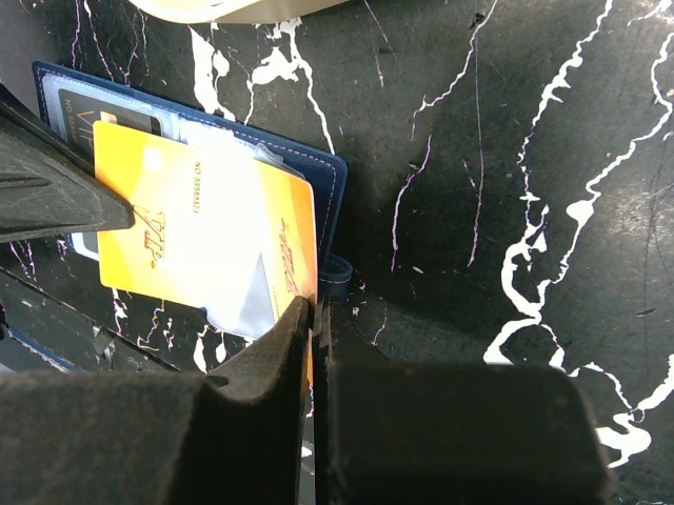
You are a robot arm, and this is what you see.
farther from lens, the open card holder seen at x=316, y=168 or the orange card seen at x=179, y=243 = The orange card
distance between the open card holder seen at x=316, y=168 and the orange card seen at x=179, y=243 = 3.2in
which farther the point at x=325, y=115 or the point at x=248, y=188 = The point at x=248, y=188
